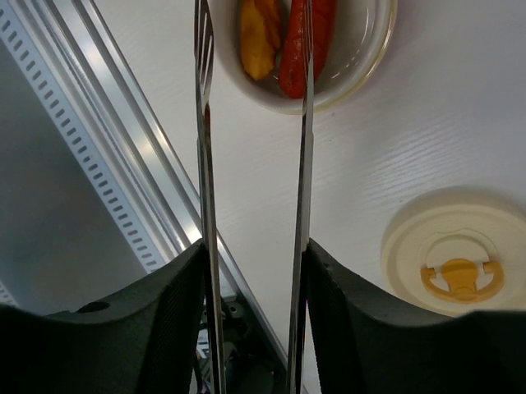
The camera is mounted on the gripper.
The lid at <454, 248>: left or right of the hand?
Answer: Right
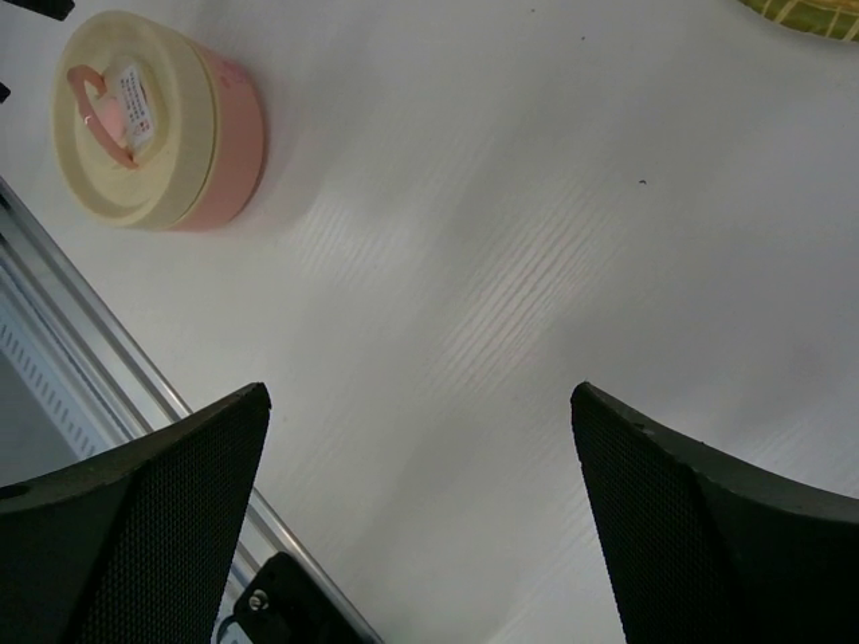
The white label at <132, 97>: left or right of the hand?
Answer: Left
